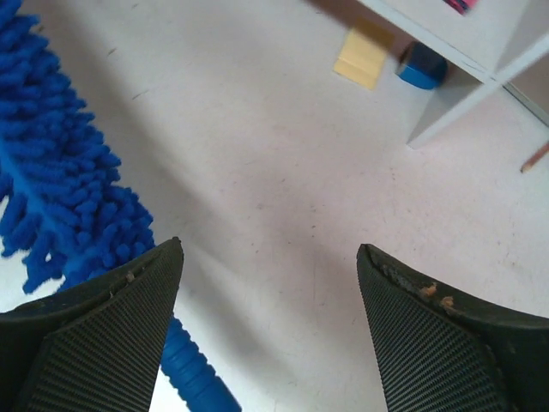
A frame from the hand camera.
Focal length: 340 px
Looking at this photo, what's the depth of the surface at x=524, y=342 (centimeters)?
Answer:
~5.2 cm
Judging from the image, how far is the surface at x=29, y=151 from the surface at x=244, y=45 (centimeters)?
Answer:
~25.3 cm
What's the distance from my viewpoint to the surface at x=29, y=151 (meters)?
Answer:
~0.191 m
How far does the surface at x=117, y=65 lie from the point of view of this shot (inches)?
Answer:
~13.3 in
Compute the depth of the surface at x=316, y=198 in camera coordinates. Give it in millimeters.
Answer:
~336 mm
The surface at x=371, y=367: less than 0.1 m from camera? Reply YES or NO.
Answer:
NO
